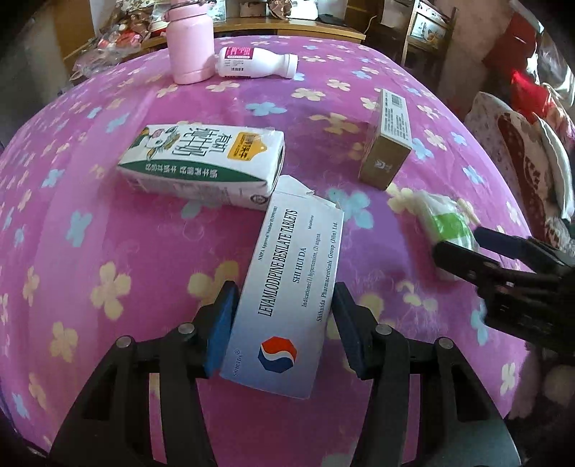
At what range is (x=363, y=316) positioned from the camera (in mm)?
86

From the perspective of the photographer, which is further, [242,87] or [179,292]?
[242,87]

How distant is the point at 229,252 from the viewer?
5.39 inches

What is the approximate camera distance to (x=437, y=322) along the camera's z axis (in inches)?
4.80

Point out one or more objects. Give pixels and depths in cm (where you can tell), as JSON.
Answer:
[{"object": "pink flask", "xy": [190, 43]}, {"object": "white bottle", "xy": [255, 63], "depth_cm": 22.9}, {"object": "pink flowered tablecloth", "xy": [107, 252], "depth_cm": 12.8}]

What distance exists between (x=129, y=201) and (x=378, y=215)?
0.201 m

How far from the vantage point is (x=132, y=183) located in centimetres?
14.2

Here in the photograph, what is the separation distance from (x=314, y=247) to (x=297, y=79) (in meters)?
0.277

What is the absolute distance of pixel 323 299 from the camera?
4.20 inches

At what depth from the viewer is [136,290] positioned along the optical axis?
0.118m

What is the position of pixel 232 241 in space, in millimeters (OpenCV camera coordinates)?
(-34, 4, 140)

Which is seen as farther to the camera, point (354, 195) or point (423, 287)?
point (354, 195)

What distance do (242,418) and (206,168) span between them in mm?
148

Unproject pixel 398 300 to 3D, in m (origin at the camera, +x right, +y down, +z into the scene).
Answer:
(0.075, 0.043, 0.129)

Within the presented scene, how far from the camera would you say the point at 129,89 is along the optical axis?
25.7cm

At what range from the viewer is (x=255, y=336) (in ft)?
0.316

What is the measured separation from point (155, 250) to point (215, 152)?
7.7 cm

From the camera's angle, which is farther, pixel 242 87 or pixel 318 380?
pixel 242 87
